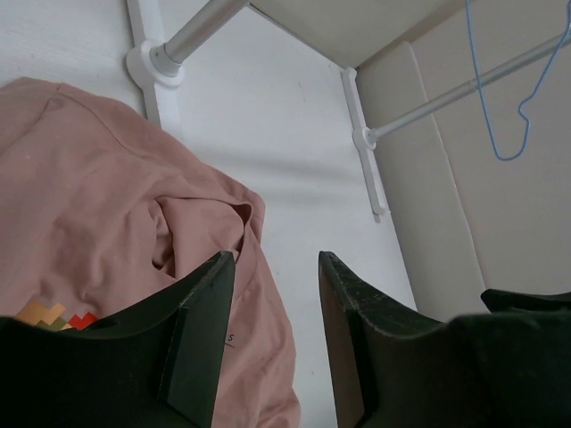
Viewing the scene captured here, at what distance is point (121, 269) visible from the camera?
0.835 ft

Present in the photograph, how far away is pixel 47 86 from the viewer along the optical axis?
0.282 m

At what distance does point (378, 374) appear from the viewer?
0.055 meters

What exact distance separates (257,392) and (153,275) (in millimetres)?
153

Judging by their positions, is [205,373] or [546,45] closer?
[205,373]

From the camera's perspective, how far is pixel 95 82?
1.128 feet

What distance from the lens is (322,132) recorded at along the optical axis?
27.01 inches

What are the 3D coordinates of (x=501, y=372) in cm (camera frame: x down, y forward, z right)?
(1.4, 3.1, 1.9)

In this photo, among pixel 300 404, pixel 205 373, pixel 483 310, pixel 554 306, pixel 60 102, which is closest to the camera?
pixel 205 373

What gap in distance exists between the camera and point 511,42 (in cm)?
72.6

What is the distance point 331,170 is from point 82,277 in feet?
1.646

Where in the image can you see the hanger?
[487, 115]

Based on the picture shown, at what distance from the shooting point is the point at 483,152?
764mm

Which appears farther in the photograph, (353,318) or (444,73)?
(444,73)

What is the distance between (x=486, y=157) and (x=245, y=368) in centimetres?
69.9

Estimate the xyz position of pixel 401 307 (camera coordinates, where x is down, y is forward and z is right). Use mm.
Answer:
(22, 85, 28)

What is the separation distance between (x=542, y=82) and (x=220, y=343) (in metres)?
0.845

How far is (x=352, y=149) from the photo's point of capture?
77.2 centimetres
